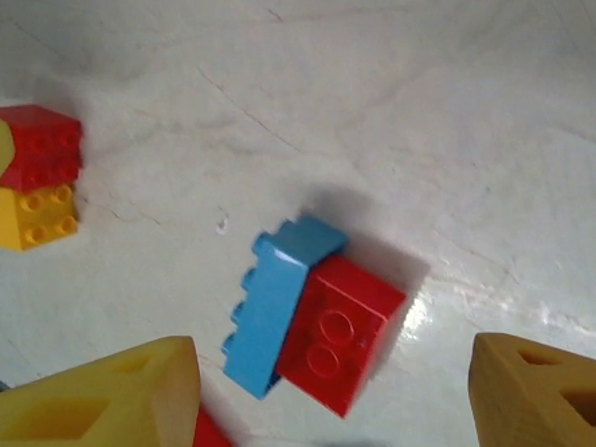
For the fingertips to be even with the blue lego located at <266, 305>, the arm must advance 7.9 centimeters.
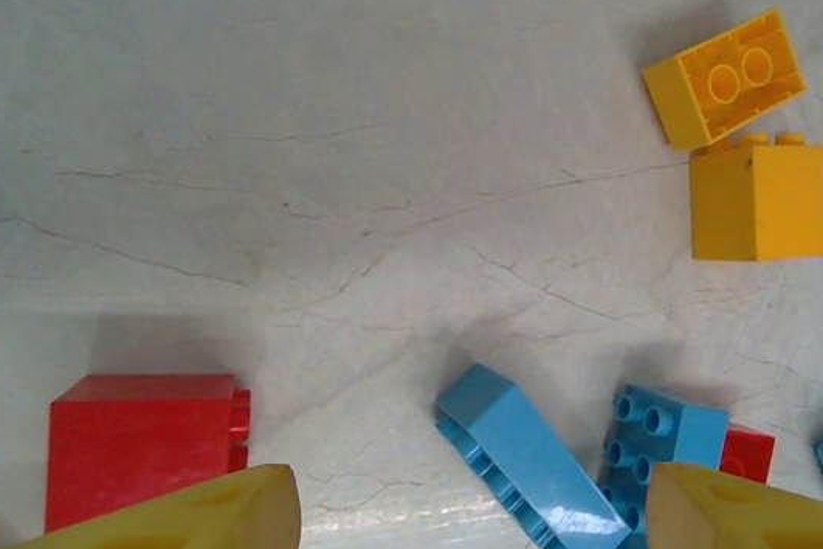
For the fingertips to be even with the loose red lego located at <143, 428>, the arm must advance 4.2 centimeters.
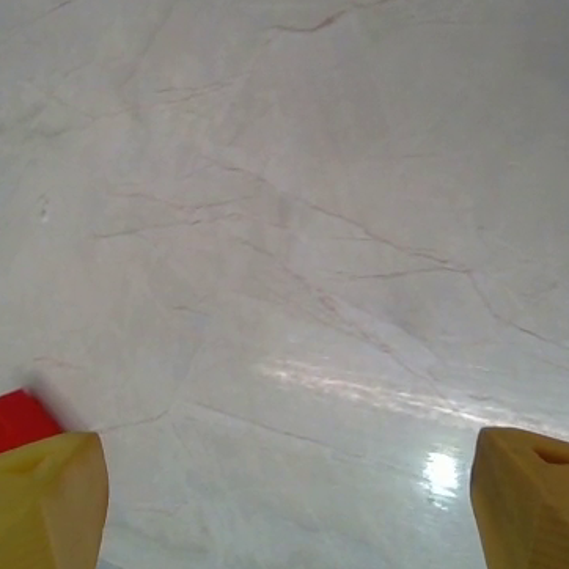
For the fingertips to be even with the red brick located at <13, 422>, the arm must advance 14.6 centimeters.
